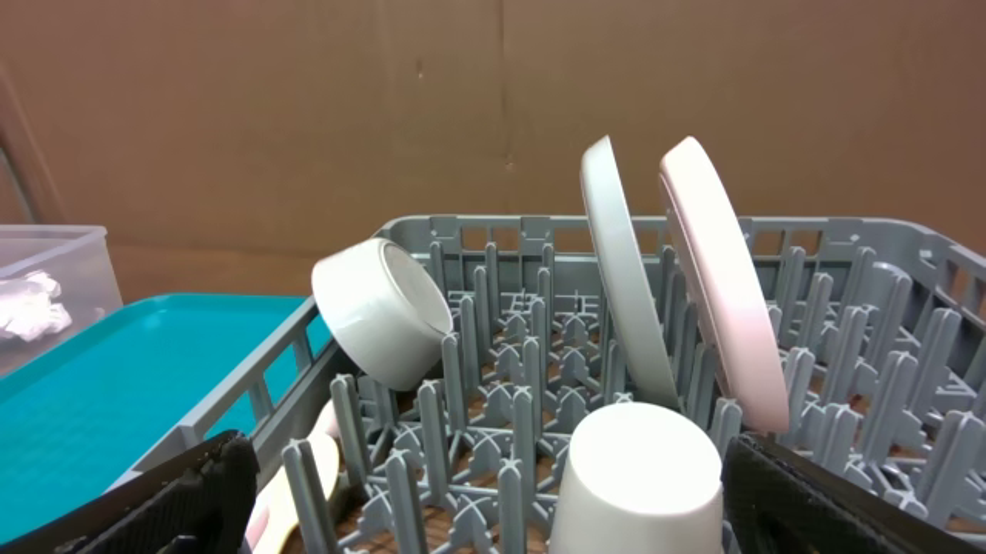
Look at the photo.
### The gripper needs to line up with the white plate located at <613, 239>; what side-to-side move does that take?
right: 6.4 cm

### What distance along the pointing axis separates the jaws from the white plate located at <613, 239>?
17.3 cm

